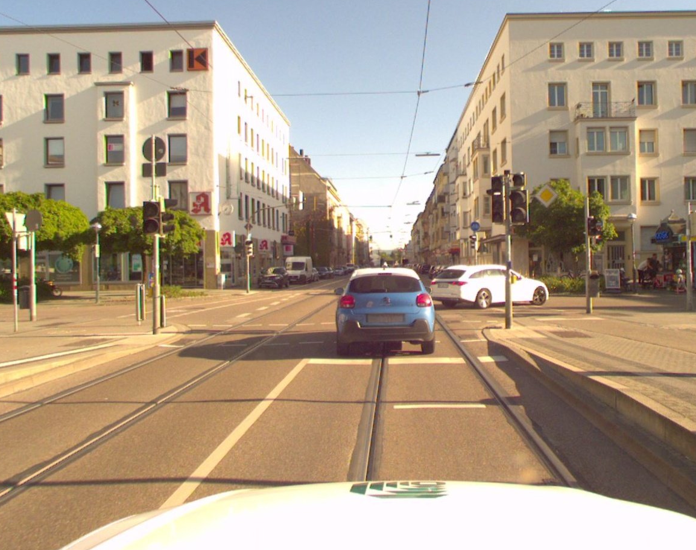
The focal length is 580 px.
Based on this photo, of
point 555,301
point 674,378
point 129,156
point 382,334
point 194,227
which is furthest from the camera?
point 129,156

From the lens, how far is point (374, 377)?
318 inches

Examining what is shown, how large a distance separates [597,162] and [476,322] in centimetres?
2667

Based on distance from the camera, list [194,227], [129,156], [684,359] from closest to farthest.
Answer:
[684,359]
[194,227]
[129,156]

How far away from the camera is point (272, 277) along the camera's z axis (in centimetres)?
4273

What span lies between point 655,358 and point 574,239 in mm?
22330

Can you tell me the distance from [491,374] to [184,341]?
7.20 meters

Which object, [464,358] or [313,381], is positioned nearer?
[313,381]

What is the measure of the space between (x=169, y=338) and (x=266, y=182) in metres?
44.3

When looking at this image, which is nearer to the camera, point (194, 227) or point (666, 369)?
point (666, 369)

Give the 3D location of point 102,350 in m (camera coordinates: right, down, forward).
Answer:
(-4.33, 1.32, 10.82)

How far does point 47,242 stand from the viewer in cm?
3114

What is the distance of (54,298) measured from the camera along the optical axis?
34.1 m

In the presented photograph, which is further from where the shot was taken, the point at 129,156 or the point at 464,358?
the point at 129,156

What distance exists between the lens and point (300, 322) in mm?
16433

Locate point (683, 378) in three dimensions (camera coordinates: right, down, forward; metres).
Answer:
(3.54, 1.08, 5.93)

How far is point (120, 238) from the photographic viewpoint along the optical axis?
101ft

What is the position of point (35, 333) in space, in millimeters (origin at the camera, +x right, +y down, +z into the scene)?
(-7810, 1440, 15435)

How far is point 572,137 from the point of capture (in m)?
37.9

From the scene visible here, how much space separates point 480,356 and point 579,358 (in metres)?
2.03

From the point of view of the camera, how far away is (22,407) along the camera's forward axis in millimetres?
7010

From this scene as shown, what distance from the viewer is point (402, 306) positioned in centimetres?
948

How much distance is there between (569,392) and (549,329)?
23.1 feet
